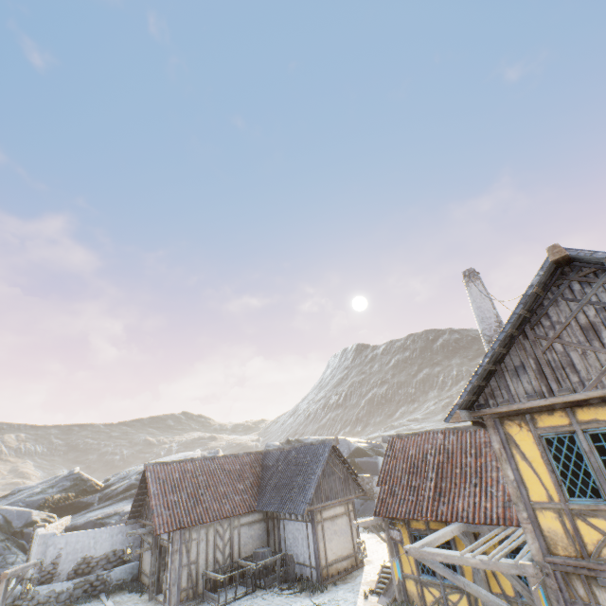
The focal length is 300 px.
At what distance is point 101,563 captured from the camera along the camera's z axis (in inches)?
675

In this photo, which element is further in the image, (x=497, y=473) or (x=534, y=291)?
(x=497, y=473)

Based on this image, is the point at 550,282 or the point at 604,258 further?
the point at 550,282

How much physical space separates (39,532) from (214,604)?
1409 centimetres

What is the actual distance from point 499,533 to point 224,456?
1603 cm

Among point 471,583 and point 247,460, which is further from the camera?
point 247,460

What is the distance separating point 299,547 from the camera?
605 inches

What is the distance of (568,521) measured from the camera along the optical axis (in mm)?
6199

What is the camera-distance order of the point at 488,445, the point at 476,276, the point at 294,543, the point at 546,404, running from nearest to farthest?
the point at 546,404, the point at 488,445, the point at 476,276, the point at 294,543

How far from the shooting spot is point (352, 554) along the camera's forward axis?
15.5 meters

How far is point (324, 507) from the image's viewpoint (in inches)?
612

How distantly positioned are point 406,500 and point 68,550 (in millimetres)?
18657

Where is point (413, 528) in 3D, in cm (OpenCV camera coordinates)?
(420, 859, 1152)

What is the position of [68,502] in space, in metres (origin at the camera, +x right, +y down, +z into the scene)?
(-21.90, 18.62, 28.31)

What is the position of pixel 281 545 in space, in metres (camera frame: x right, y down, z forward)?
(-1.15, 13.14, 16.39)

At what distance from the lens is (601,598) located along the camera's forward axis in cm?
568

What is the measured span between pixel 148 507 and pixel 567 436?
801 inches

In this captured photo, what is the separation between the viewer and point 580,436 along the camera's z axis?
6277 millimetres

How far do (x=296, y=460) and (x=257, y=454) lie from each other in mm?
4762

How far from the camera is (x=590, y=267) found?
256 inches

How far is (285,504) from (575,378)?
14614 mm

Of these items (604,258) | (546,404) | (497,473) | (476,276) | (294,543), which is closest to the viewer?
(604,258)

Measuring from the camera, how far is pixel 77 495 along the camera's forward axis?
29.8m
